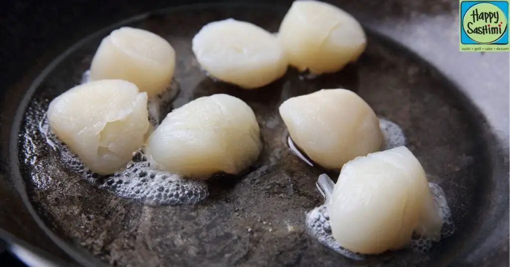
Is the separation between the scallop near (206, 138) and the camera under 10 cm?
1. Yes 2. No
2. No
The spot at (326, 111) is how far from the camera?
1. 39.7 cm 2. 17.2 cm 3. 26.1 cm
3. 26.1 cm
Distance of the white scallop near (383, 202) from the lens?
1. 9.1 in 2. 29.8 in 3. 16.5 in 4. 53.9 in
1. 9.1 in
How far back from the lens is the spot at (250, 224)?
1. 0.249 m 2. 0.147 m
1. 0.249 m
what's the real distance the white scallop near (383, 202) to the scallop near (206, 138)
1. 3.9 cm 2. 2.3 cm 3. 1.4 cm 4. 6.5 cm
4. 6.5 cm
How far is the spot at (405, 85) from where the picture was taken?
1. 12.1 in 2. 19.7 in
1. 12.1 in
